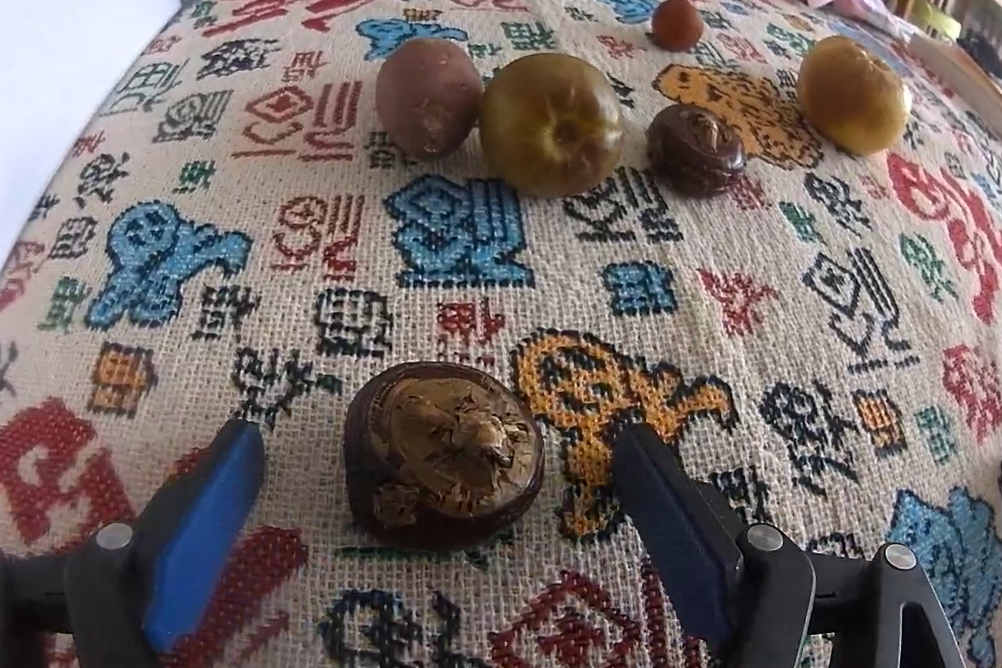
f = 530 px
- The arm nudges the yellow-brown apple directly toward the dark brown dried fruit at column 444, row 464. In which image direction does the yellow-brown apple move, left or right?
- left
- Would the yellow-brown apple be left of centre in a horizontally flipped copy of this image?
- yes
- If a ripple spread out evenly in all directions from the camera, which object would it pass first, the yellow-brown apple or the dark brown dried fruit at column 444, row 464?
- the dark brown dried fruit
